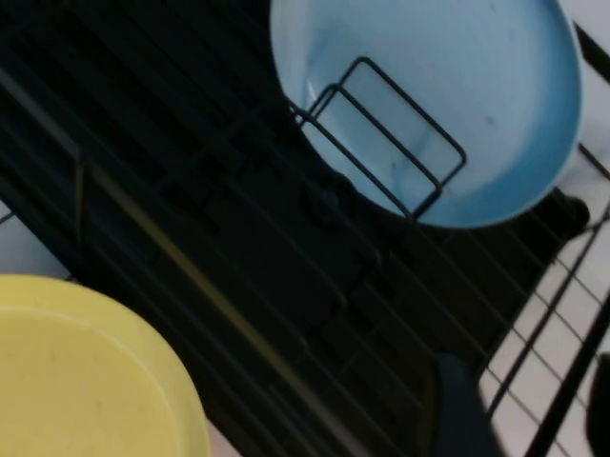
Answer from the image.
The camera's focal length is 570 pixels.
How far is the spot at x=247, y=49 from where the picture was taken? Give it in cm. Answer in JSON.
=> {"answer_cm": 43.5}
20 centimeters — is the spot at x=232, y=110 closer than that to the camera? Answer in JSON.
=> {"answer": false}
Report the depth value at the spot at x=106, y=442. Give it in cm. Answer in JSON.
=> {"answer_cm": 29.7}
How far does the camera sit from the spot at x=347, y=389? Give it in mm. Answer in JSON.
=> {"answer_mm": 365}
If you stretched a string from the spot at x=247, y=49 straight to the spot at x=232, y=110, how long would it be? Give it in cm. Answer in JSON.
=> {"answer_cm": 5.6}
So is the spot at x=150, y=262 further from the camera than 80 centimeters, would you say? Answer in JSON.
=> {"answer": false}
